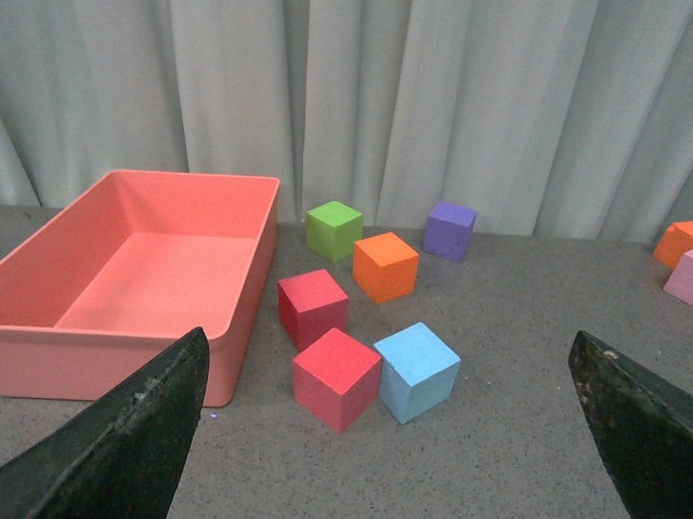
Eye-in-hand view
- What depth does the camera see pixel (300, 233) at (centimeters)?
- Close to 70.9 centimeters.
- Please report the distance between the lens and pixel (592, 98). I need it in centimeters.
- Depth: 61.8 centimeters.
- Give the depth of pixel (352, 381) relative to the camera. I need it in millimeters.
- 378 millimeters, roughly.
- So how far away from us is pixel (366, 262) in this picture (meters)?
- Maybe 0.555 meters.
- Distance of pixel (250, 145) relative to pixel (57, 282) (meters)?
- I'd say 0.329 meters.
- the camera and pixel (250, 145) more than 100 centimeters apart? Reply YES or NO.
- NO
